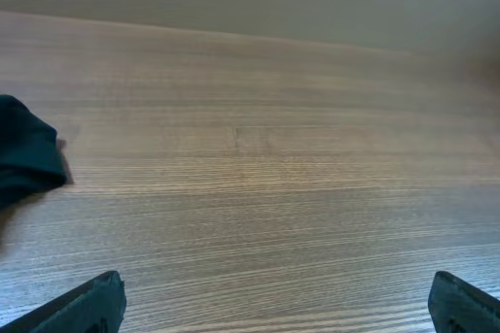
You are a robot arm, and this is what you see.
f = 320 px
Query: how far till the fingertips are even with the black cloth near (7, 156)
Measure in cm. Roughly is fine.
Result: 16 cm
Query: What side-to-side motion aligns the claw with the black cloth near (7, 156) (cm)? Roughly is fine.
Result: left by 22 cm
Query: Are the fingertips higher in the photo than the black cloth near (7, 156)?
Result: no
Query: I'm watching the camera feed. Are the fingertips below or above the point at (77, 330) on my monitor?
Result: above
